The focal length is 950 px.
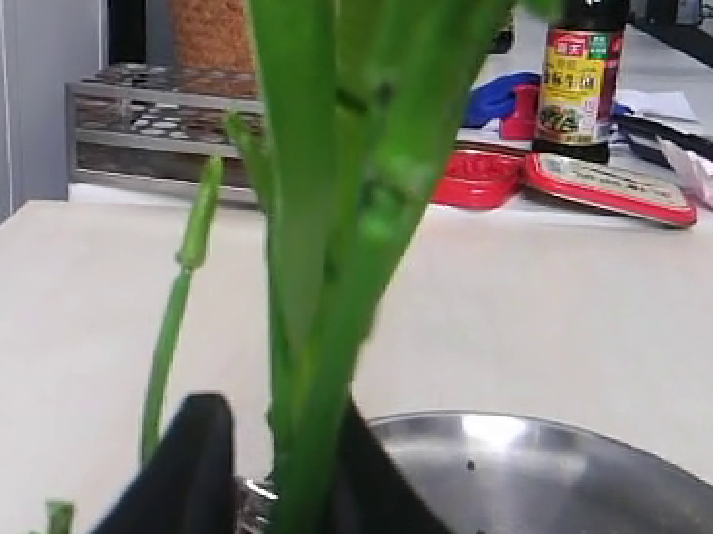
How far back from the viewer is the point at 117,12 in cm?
203.4

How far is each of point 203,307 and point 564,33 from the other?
0.43m

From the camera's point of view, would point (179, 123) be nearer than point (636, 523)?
No

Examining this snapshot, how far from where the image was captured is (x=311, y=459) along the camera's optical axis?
0.315 feet

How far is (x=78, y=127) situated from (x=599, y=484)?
499 mm

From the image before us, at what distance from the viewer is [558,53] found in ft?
2.77

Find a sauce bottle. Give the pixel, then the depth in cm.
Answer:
[579,32], 82.9 cm

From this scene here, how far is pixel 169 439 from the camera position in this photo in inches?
4.00

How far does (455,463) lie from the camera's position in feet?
1.43

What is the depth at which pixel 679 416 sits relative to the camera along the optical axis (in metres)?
0.51

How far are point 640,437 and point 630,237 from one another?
29.5 cm

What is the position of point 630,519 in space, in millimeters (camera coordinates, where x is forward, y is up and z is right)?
(409, -101, 109)

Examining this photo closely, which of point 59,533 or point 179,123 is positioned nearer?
point 59,533

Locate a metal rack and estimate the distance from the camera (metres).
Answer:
[152,131], 0.743 metres

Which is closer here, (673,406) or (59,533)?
(59,533)

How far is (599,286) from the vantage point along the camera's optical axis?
662 mm

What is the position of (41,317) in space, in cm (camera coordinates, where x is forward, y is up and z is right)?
(55.2, -3.0, -18.5)

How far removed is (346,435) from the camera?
0.10m

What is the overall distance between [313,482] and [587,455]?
36.1 cm
